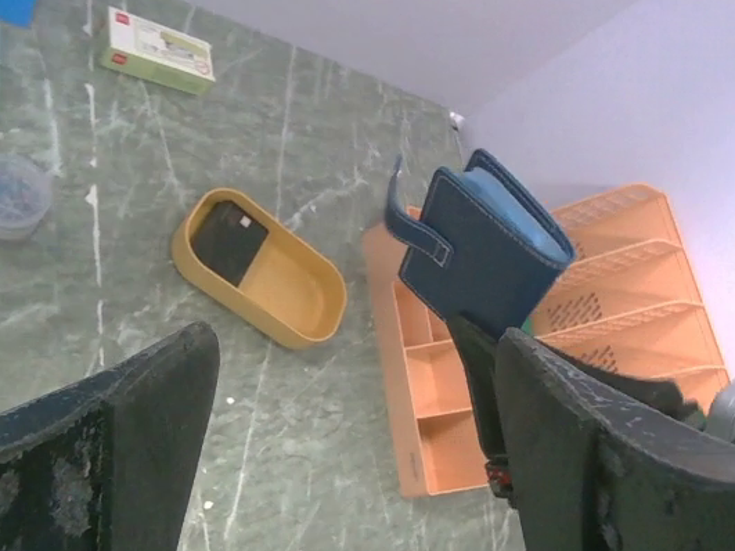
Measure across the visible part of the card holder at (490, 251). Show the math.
True span: about 8.6 cm
Edge pixels: (411, 290), (518, 183)
Span in pixels = sqrt((518 - 411)^2 + (290 - 183)^2) = 151 px
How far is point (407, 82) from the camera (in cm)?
96.6
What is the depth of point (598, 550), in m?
0.080
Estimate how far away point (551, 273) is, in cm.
27.9
